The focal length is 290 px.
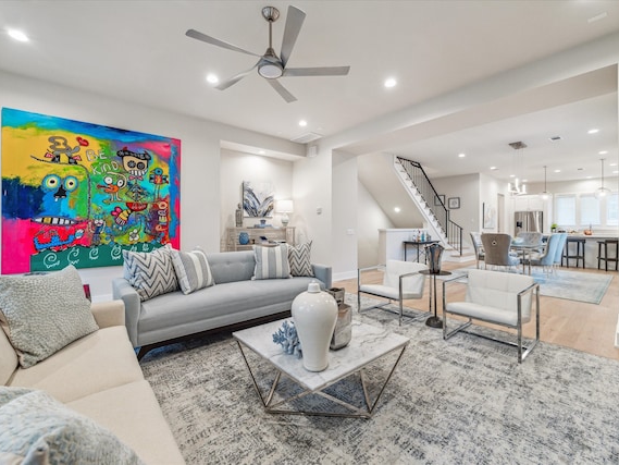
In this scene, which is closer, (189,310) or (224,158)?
(189,310)

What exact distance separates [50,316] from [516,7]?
13.1ft

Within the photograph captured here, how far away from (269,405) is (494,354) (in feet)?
6.55

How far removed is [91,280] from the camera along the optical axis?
13.2ft

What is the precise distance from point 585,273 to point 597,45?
5.58 m

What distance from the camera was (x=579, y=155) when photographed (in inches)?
289

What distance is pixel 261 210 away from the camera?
6189mm

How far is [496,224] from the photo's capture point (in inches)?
426

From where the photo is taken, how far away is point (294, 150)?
6.25 m

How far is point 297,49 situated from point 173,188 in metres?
2.86

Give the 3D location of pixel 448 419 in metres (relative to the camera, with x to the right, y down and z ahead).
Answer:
(0.81, 1.09, 1.72)

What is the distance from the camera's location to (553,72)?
3.16 m

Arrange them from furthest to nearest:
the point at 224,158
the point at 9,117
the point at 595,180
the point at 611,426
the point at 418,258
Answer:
the point at 595,180 → the point at 418,258 → the point at 224,158 → the point at 9,117 → the point at 611,426

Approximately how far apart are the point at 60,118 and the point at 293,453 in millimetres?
4670

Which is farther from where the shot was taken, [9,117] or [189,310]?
[9,117]

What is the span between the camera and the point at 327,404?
6.08 feet

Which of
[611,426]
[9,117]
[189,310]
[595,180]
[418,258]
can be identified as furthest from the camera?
[595,180]

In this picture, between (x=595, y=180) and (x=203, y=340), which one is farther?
(x=595, y=180)

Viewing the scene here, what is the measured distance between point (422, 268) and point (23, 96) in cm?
525

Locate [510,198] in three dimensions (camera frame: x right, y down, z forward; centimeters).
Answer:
(794, -134, 1166)

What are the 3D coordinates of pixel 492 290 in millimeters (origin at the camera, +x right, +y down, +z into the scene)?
(1793, 565, 2899)

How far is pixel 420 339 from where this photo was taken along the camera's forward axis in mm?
2891

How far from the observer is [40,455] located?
388 mm
